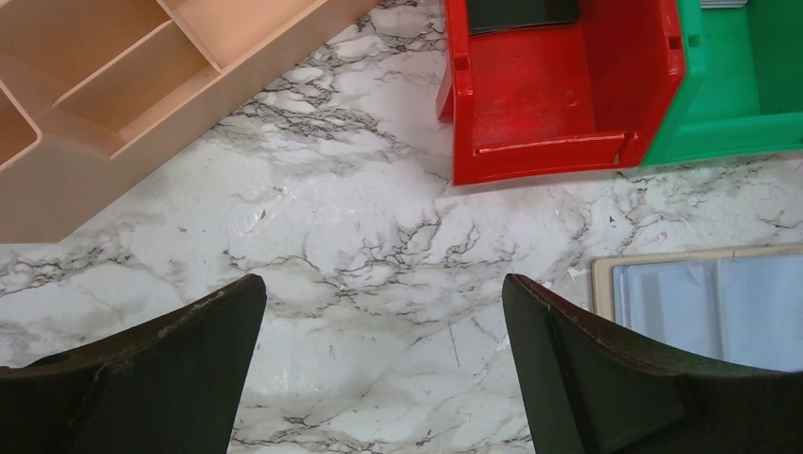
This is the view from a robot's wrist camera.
fingers to the green bin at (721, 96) forward along the approach axis (cm): 18
side offset from the jaws to the green bin (cm; use signs: + is left): -23
